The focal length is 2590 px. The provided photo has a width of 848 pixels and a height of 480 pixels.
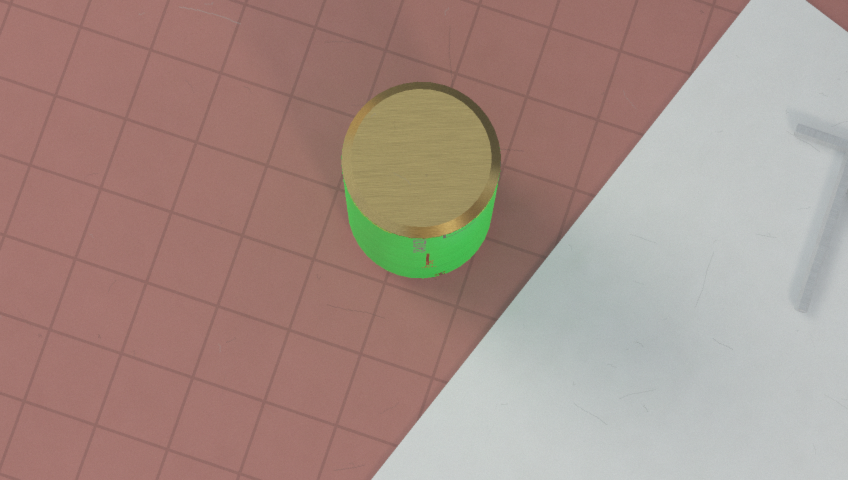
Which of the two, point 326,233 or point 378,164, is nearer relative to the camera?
point 378,164

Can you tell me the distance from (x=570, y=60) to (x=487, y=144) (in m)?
0.144

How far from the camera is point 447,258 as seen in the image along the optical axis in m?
1.133

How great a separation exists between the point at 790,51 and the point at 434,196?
224 millimetres

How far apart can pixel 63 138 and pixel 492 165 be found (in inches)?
9.10

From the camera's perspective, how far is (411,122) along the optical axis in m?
1.069

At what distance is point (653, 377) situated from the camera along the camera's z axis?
117.3 centimetres

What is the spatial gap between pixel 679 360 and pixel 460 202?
16.6 centimetres

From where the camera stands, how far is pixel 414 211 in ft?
3.486

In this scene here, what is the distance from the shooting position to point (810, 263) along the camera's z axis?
3.865 feet

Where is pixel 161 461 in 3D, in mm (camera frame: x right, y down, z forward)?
(-118, 100, 1167)

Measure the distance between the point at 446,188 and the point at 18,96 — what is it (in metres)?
0.240

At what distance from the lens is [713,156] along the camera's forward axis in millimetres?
1190

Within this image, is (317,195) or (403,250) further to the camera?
(317,195)

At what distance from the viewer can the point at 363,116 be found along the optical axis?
3.509 feet

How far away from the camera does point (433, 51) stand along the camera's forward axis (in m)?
1.199

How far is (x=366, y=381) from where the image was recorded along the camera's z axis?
1174mm

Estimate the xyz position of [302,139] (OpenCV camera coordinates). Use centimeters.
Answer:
(-5.6, -4.6, 119.1)

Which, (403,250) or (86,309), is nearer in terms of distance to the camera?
(403,250)

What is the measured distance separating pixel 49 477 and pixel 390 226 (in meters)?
0.217

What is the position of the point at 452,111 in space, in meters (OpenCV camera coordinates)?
(0.012, -0.053, 1.069)
